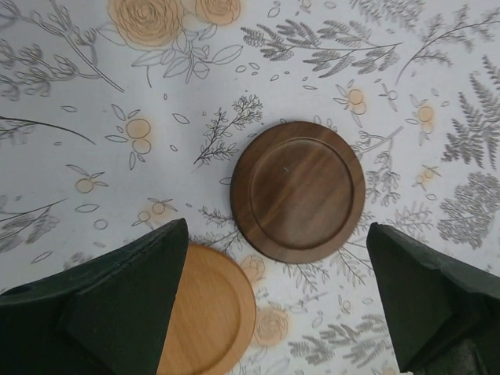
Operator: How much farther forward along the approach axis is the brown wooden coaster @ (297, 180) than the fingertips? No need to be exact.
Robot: 0.06 m
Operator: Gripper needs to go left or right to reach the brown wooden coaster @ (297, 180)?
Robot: right
